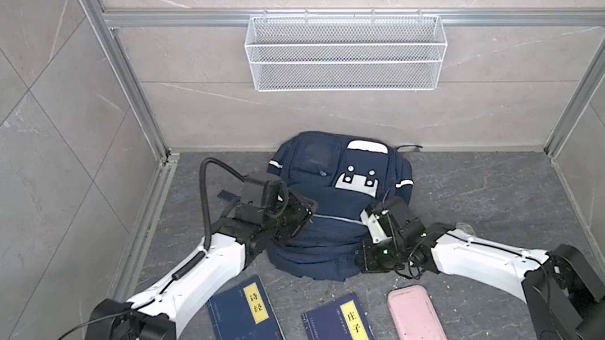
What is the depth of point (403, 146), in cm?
122.7
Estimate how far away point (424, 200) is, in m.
1.12
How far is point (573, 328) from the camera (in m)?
0.49
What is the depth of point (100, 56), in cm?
97.6
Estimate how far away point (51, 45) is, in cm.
80.5
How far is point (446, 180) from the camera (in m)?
1.16
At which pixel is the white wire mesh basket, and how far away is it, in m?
(285, 53), 0.915 m
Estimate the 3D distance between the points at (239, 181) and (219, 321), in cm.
41.1
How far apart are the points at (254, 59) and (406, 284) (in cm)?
61.6
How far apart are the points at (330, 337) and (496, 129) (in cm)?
77.6
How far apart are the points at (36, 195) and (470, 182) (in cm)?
101.8
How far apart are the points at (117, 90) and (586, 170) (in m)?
1.27
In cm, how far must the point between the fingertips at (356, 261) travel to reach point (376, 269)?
10.6
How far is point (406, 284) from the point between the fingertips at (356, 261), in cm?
13.3
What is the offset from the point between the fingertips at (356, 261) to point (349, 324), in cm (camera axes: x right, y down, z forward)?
-1.7, 12.5, -5.1
